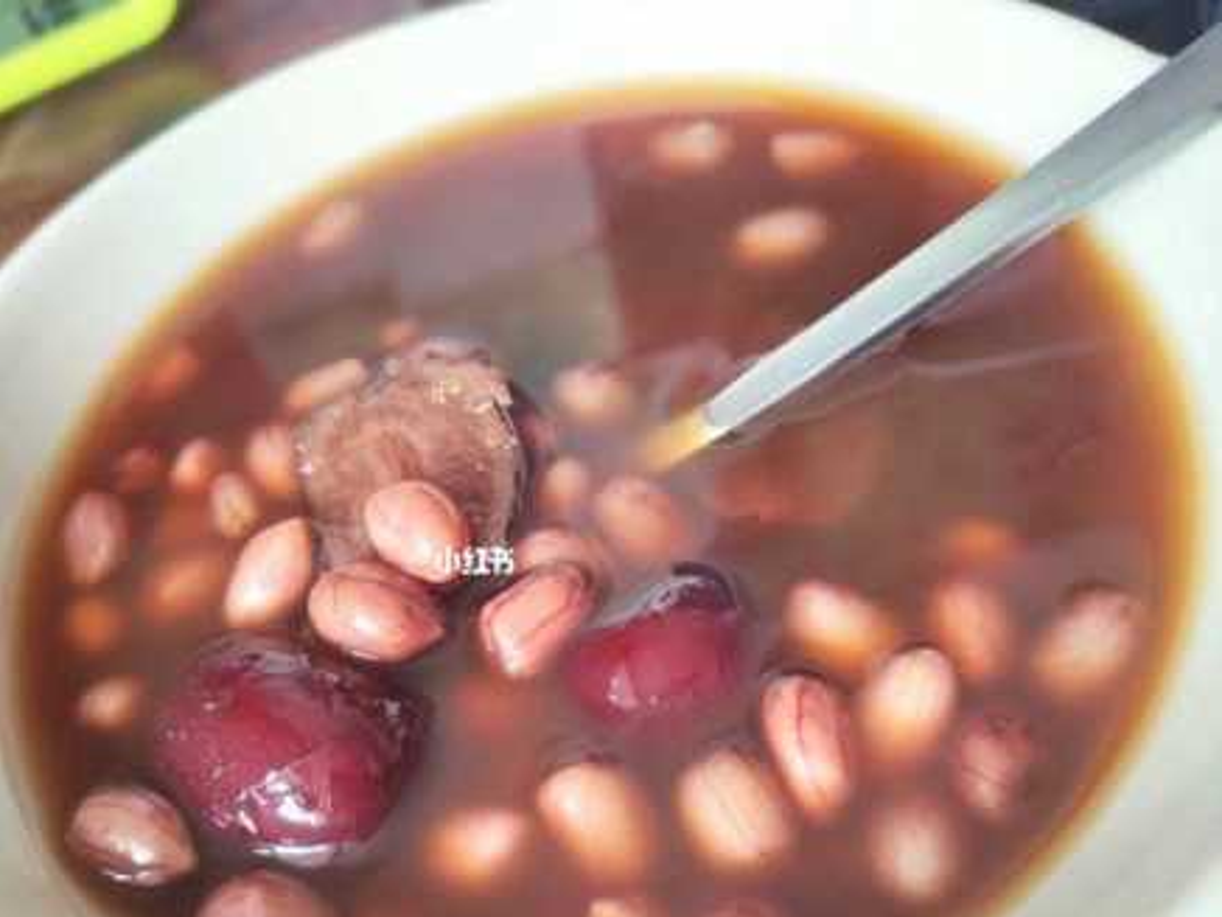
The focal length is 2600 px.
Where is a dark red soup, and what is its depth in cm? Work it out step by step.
Location: (575, 621)
Edge pixels: (29, 755), (1181, 427)
Size in pixels = √((1181 − 29)² + (755 − 427)²) = 1198 px
True size ≈ 13.0 cm
Distance = focal length × true size / size in pixels = 2600 × 13.0 / 1198 = 28.2 cm
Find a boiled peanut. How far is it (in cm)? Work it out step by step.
Location: (811, 744)
Edge pixels: (788, 674), (831, 820)
Size in pixels = √((831 − 788)² + (820 − 674)²) = 152 px
True size ≈ 1.6 cm
Distance = focal length × true size / size in pixels = 2600 × 1.6 / 152 = 27.4 cm
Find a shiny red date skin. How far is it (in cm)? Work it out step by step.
Location: (284, 750)
Edge pixels: (152, 733), (410, 766)
Size in pixels = √((410 − 152)² + (766 − 733)²) = 260 px
True size ≈ 2.7 cm
Distance = focal length × true size / size in pixels = 2600 × 2.7 / 260 = 27.0 cm
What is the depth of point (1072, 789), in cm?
25.9
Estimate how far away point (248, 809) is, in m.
0.270
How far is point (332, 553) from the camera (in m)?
0.296
